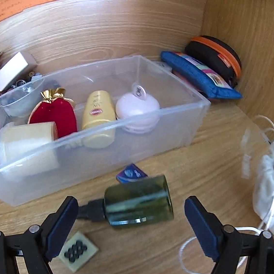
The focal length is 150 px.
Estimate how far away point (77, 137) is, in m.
0.104
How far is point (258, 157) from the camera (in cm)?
20.1
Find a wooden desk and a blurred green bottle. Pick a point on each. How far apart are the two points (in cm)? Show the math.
Wooden desk: pixel (204, 158), depth ≈ 19.3 cm
Blurred green bottle: pixel (139, 201), depth ≈ 11.7 cm
Offset in the image plane ≈ 10.2 cm
Depth offset = 19.3 - 11.7 = 7.6 cm
Total distance = sqrt(offset in the image plane^2 + depth offset^2) = sqrt(10.2^2 + 7.6^2) = 12.7 cm
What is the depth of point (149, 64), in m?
0.202
